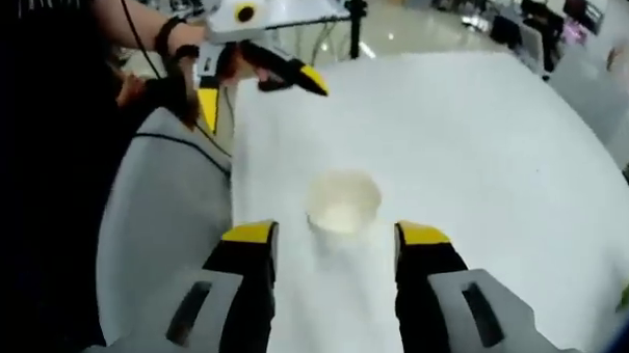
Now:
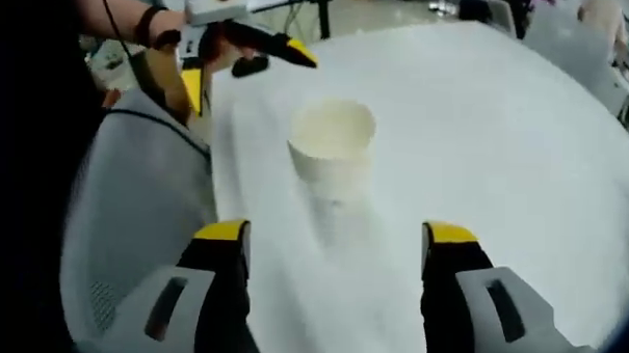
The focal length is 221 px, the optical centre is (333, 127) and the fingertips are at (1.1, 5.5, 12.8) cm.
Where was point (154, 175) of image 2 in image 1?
[177, 192]
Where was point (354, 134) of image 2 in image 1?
[362, 202]
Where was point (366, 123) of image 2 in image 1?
[373, 194]
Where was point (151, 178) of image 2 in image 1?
[175, 195]
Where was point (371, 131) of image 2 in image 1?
[378, 200]
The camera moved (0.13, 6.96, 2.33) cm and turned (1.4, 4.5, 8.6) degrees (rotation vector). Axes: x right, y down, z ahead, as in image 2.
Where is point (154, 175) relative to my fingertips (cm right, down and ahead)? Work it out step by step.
Same point in image 1: (177, 192)
Lens distortion: too large to triangulate
Estimated depth ≈ 19.6 cm
Right of the camera ≈ -21.5 cm
Down from the camera ≈ 5.8 cm
From the fingertips = (right, down, depth) - fingertips = (-21.5, 5.8, 19.6) - (1.1, 5.5, 12.8) = (-22.6, 0.3, 6.8) cm
Is that point where the fingertips would close? no
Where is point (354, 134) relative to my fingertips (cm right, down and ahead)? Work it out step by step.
Same point in image 1: (362, 202)
Lens distortion: small
With the camera's turn undone = (362, 202) rotated by (-1.4, -4.5, -8.6) degrees = (356, 203)
Disparity in y = 203 - 134 = 69 px
Pixels from centre = 203 - 127 = 76 px
Depth = (focal length * move down - pixels from centre * move ahead) / disparity = (221 * 6.96 - 76 * 2.33) / 69 = (1538.16 - 177.08) / 69 = 1361.08 / 69 = 19.7 cm
Right of the camera = (x - centre x) * depth / focal length = (354 - 333) * 19.7 / 221 = 1.9 cm
Down from the camera = (y - centre y) * depth / focal length = (134 - 127) * 19.7 / 221 = 0.6 cm
From the fingertips = (right, down, depth) - fingertips = (1.9, 0.6, 19.7) - (1.1, 5.5, 12.8) = (0.8, -4.9, 6.9) cm
Is that point where the fingertips would close? no
